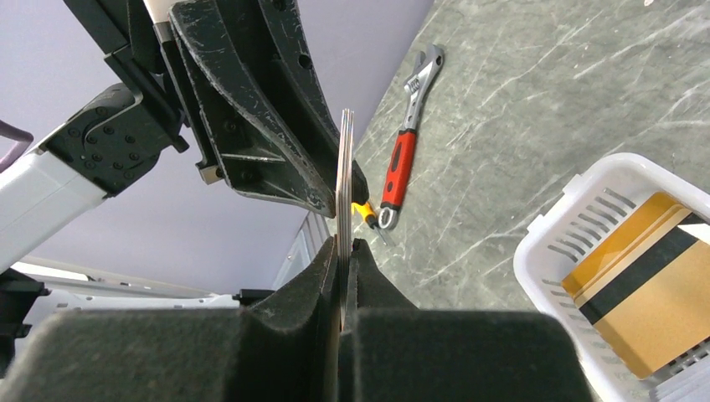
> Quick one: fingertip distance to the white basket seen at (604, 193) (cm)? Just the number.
17.9
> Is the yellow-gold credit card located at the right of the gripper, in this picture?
Yes.
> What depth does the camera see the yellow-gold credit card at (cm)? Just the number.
21.2
